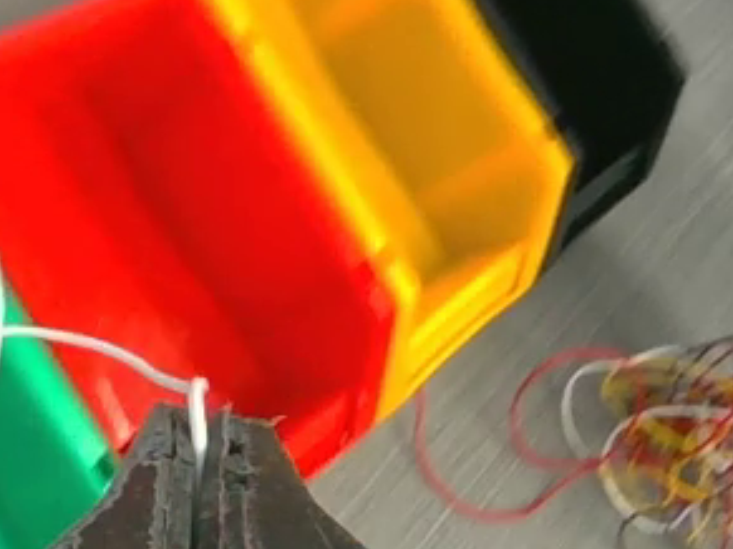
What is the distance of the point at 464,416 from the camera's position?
1.632 feet

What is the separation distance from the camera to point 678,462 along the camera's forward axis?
537 mm

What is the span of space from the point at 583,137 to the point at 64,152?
0.29m

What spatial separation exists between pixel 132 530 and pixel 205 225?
1.055ft

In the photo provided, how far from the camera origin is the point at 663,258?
625 millimetres

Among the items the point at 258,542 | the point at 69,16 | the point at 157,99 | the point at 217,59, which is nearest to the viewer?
the point at 258,542

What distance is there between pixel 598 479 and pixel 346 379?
19.3 centimetres

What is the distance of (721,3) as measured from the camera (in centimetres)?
74.9

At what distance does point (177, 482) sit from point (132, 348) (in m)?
0.30

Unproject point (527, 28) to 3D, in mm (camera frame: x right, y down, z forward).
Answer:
(81, -126, 577)

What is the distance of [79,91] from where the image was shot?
0.40 m

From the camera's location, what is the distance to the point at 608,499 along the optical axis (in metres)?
0.54

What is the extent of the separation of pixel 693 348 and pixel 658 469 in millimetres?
89

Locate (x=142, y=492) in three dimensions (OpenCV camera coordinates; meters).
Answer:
(-0.023, 0.022, 0.107)

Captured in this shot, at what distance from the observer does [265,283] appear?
0.41 metres

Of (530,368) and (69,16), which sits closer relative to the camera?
(69,16)

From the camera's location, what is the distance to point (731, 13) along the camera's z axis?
75.1 cm

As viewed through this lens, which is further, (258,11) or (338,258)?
(258,11)

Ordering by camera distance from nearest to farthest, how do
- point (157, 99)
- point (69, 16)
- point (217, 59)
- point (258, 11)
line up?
point (69, 16), point (217, 59), point (157, 99), point (258, 11)

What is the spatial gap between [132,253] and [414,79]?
148mm

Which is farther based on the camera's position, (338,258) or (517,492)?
(517,492)

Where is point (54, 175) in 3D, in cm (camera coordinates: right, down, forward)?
(-11.8, -3.7, 39.9)

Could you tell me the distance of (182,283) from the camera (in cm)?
42.2
